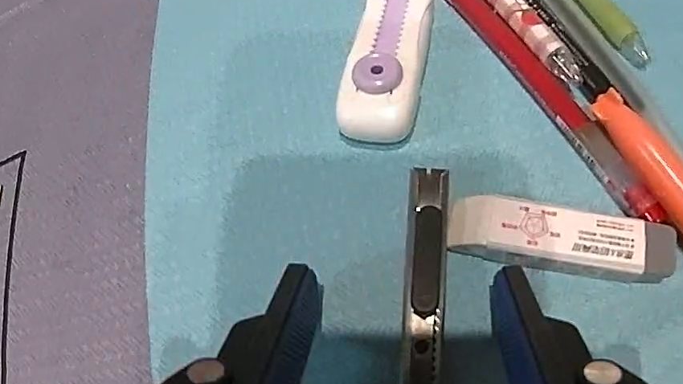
To make the worktop seen at [72, 49]'s bounding box enclose the eraser seen at [562, 235] as well, do you extend it on the left or right side? Answer: right
If the arm swaps the places of the eraser seen at [562, 235] and the utility knife seen at [422, 353], which way does the utility knife seen at [422, 353] travel in the image, left or right? Answer: right
If x-coordinates increased from the right edge toward the left edge, would the worktop seen at [72, 49] have a lower x-coordinate than the utility knife seen at [422, 353]? Answer: no
If the eraser seen at [562, 235] and the worktop seen at [72, 49] swapped places, would the eraser seen at [562, 235] look smaller to the camera afterward? Answer: yes
